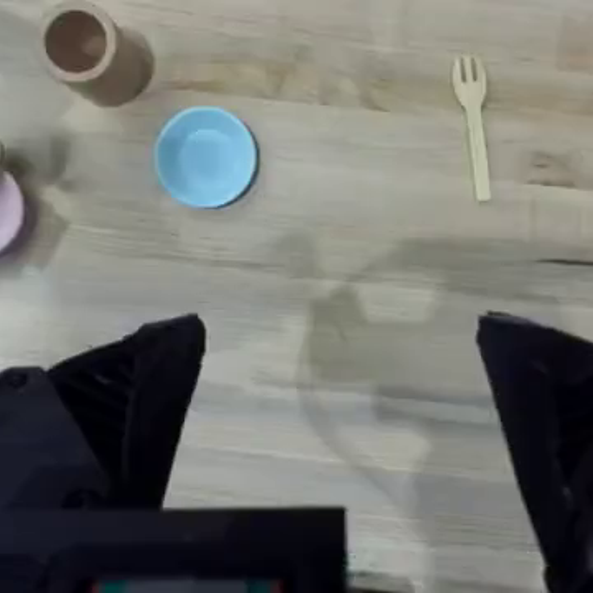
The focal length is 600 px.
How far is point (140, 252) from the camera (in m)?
0.485
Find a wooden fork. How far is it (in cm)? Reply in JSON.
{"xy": [473, 119], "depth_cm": 47.4}
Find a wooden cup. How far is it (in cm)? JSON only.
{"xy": [91, 51], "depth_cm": 46.1}
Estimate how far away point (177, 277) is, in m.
0.485
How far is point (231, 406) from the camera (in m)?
0.489
